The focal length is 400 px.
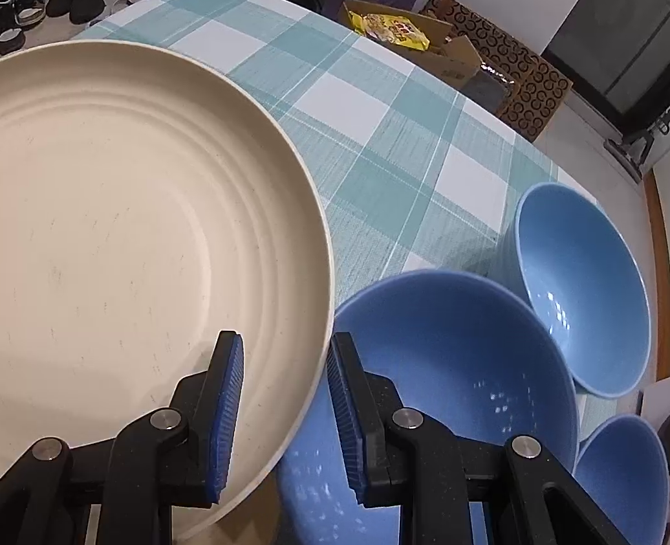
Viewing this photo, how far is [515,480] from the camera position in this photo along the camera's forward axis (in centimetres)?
6.2

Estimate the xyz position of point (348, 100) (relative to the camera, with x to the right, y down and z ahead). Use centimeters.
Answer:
(1.6, -16.9, 36.8)

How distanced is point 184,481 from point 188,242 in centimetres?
9.8

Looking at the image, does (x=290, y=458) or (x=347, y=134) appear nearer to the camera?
(x=290, y=458)

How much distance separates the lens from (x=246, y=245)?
145 mm

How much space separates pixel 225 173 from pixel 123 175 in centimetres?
4.3

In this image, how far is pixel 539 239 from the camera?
312mm

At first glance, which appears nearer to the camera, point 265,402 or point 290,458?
point 265,402

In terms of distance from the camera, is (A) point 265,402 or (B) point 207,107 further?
(B) point 207,107

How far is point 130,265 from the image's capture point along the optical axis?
0.132m

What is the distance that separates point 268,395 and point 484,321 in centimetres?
14.0

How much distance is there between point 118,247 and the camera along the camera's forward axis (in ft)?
0.434

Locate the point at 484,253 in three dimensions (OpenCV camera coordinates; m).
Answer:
(0.133, -0.015, 0.337)

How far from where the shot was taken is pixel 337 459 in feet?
0.696

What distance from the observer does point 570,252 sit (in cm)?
31.2

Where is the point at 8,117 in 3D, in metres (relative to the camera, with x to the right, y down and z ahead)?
(-0.139, -0.066, 0.119)

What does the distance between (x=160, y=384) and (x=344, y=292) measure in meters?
0.171

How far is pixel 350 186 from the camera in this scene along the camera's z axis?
32.0 centimetres

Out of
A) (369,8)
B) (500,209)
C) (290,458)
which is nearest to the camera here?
(290,458)

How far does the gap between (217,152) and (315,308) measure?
0.251ft

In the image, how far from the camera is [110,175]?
138 mm

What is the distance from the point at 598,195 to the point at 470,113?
1.257 m

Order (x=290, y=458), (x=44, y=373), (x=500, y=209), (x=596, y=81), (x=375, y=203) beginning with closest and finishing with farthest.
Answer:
(x=44, y=373), (x=290, y=458), (x=375, y=203), (x=500, y=209), (x=596, y=81)
